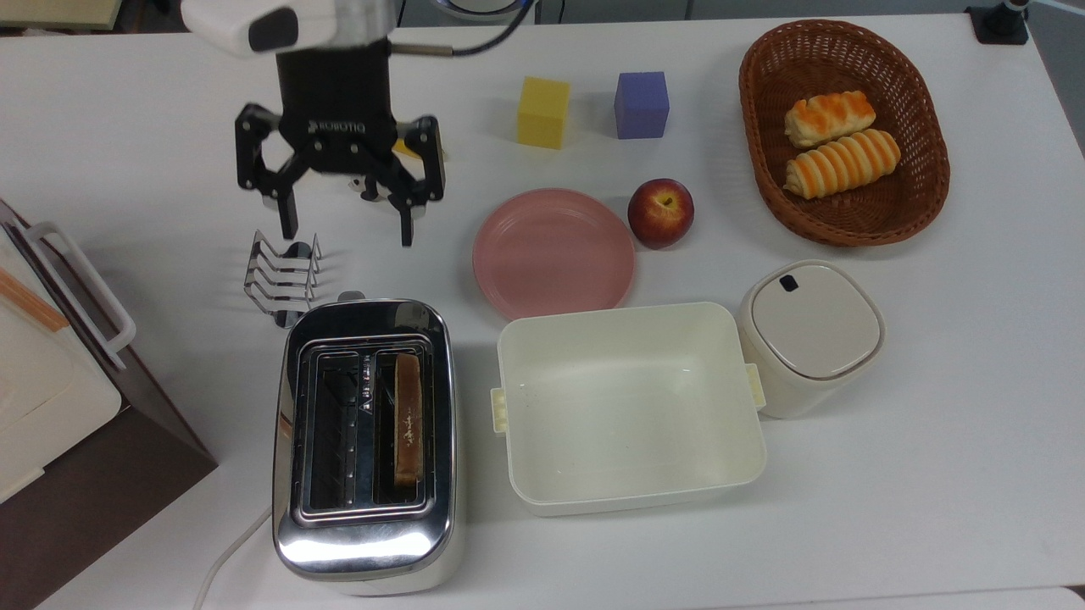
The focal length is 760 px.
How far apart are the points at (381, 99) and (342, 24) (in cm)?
6.6
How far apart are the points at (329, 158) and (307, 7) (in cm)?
12.8
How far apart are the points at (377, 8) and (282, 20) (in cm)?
6.1
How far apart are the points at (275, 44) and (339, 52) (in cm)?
5.9
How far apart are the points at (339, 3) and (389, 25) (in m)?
0.042
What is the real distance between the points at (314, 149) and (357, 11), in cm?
11.3
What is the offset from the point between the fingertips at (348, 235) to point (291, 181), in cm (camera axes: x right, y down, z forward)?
-3.2, -3.6, -4.5
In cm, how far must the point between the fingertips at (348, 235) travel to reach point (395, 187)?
6.8
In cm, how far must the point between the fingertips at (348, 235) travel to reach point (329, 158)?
7.5
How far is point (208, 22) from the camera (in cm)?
43.7
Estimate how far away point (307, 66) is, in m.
0.487
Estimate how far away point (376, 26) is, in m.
0.482
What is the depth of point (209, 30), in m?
0.439
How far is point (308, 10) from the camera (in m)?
0.450
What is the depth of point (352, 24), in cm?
47.0
